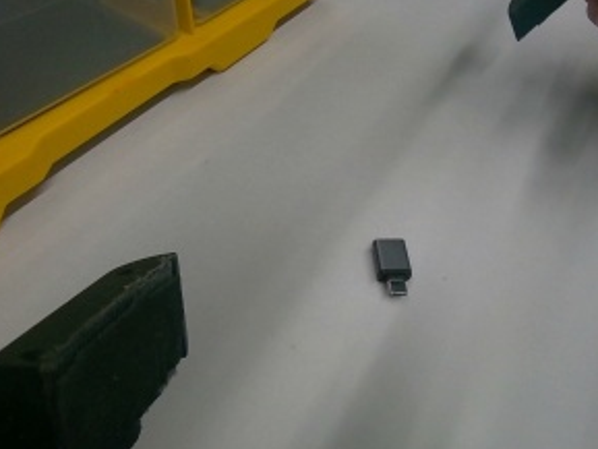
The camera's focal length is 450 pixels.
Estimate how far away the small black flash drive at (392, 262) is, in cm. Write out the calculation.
True size ≈ 2.5 cm
Opposite edges: (389, 239), (397, 295)
Apparent size = √((397 − 389)² + (295 − 239)²) = 57 px
Depth = focal length × true size ÷ apparent size = 450 × 2.5 ÷ 57 = 19.7 cm
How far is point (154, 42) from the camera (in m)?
0.222
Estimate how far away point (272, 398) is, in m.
0.159
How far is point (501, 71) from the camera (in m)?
0.316
